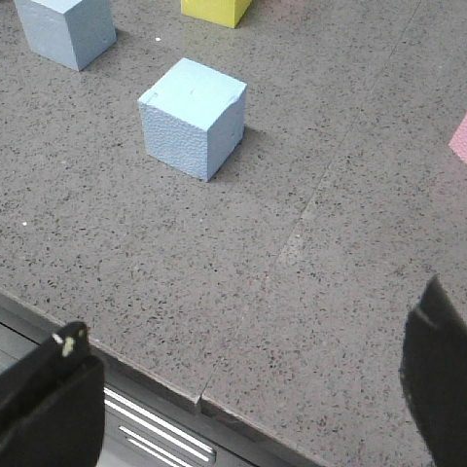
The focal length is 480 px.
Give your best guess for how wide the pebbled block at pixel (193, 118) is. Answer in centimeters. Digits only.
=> 9.0
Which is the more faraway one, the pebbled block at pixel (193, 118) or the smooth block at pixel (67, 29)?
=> smooth block
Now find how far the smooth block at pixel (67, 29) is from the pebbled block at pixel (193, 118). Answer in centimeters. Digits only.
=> 16.6
